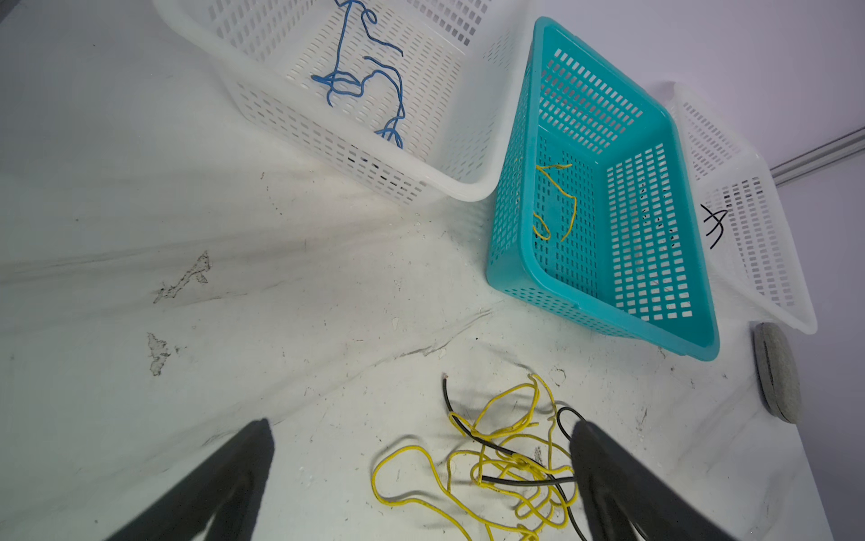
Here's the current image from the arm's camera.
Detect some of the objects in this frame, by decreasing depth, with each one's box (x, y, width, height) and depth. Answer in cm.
1. white plastic basket: [668, 83, 149, 251]; 53.3 cm
2. teal plastic basket: [487, 18, 232, 343]; 46.1 cm
3. white plastic basket: [154, 0, 383, 206]; 43.7 cm
4. blue cord: [311, 0, 94, 148]; 35.0 cm
5. yellow cord: [371, 374, 207, 167]; 27.6 cm

